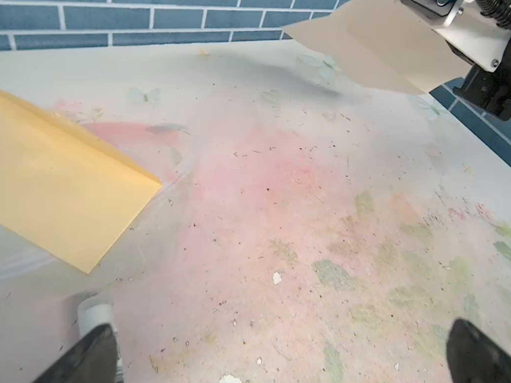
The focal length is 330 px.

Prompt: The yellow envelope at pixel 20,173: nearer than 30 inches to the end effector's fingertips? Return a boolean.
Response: True

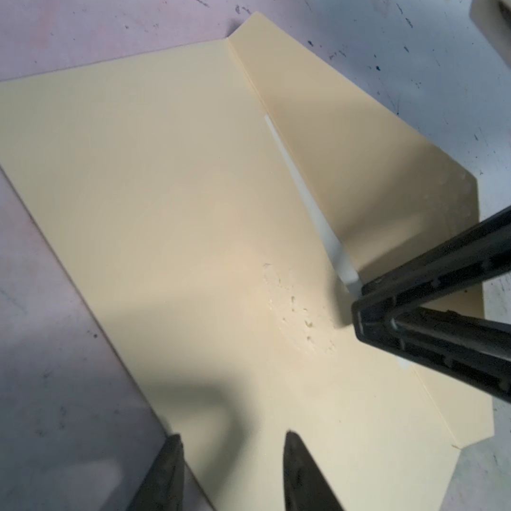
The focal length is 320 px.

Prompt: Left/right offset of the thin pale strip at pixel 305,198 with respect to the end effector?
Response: Right by 1.5 inches

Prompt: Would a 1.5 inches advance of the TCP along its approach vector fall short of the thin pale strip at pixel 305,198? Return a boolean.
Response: True

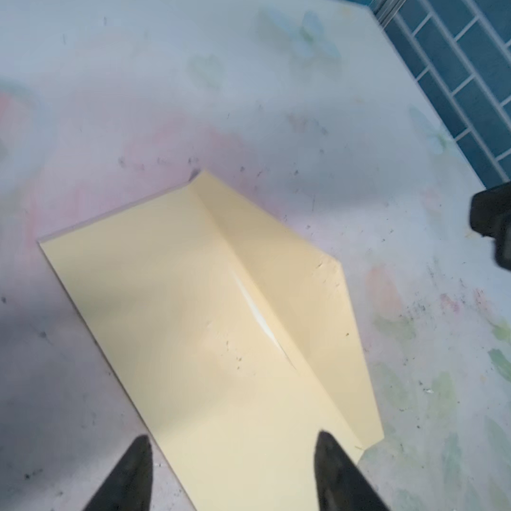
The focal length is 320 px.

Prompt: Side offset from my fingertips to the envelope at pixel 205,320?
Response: Left by 0.6 inches

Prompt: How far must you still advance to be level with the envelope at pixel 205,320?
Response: 4.5 inches

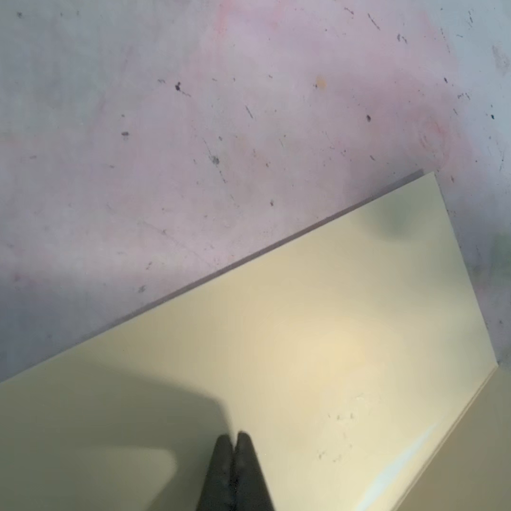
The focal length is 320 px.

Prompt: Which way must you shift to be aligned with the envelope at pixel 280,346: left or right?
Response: Right

